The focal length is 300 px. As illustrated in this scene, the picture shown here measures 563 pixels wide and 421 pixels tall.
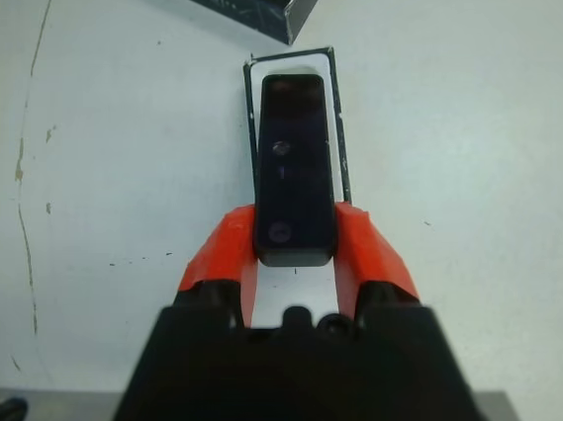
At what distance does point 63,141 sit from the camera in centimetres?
19.2

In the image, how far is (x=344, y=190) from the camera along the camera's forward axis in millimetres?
144

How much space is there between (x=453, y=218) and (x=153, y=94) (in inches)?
7.36

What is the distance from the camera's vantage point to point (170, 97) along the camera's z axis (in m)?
0.186

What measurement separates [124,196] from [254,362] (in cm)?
16.3

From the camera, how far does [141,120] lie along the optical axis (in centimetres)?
18.6

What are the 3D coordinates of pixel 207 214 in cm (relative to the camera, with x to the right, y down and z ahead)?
(-4.3, 0.3, 17.2)

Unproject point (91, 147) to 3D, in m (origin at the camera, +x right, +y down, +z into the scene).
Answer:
(-0.116, -0.038, 0.189)

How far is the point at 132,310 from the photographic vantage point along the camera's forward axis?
171 millimetres

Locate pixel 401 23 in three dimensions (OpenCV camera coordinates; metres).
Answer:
(0.068, -0.105, 0.173)

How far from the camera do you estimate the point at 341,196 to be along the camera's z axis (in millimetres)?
143

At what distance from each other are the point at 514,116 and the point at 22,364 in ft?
1.046

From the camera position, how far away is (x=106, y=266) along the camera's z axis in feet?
0.579

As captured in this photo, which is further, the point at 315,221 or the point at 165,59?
the point at 165,59

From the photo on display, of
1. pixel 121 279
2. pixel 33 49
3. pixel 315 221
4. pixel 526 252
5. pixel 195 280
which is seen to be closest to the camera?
pixel 195 280

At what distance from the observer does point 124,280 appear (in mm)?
174

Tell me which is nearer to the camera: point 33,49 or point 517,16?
point 517,16

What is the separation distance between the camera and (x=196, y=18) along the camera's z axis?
0.191 metres

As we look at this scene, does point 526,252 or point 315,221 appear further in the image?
point 526,252

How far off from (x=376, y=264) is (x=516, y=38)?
0.174 metres

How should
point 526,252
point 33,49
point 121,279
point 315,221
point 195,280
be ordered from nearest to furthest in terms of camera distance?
point 195,280, point 315,221, point 526,252, point 121,279, point 33,49

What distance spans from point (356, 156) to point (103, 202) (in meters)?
0.152

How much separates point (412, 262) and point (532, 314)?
6.6 cm
